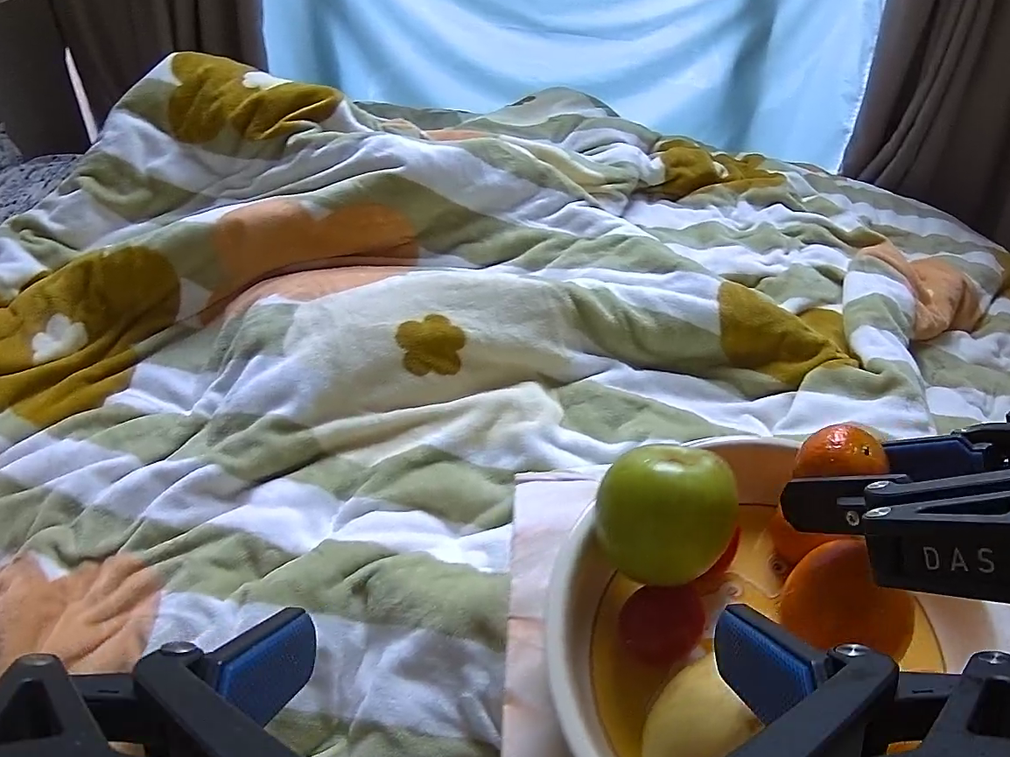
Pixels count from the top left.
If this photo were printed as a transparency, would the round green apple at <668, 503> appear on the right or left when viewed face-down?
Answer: Left
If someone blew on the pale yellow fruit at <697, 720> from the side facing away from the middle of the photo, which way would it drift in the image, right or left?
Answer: Left
